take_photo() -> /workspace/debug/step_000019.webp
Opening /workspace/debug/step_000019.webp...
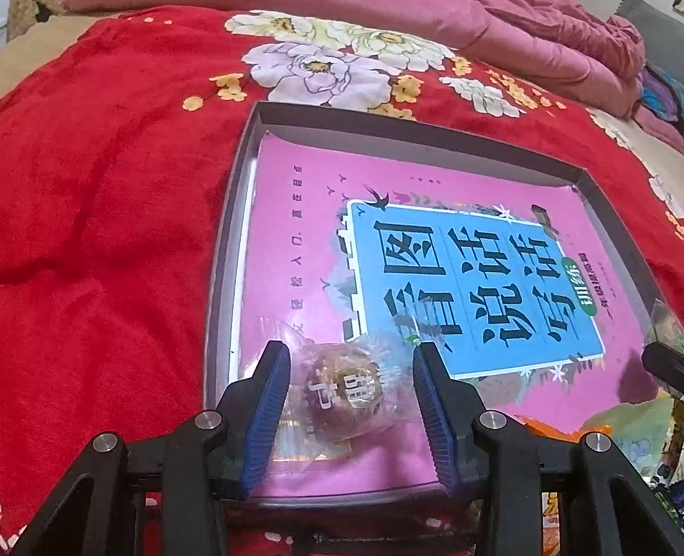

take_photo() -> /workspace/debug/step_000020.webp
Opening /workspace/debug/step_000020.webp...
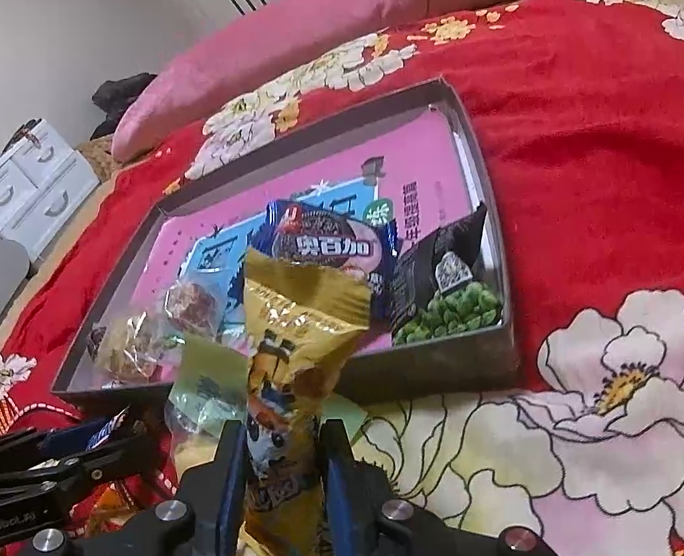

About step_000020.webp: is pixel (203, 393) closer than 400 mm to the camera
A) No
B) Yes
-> B
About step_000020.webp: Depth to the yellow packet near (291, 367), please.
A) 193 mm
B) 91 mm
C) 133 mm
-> B
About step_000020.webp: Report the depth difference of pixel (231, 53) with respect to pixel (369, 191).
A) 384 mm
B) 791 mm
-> A
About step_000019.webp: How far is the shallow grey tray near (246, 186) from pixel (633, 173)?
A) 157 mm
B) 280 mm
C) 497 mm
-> C
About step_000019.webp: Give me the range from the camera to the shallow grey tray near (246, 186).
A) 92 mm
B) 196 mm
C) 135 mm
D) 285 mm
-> B
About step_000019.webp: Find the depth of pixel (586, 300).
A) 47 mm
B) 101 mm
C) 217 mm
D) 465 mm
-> C
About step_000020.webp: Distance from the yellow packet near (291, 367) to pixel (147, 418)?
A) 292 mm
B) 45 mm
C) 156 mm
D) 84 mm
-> C
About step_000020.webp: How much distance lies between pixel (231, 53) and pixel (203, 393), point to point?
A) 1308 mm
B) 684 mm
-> B
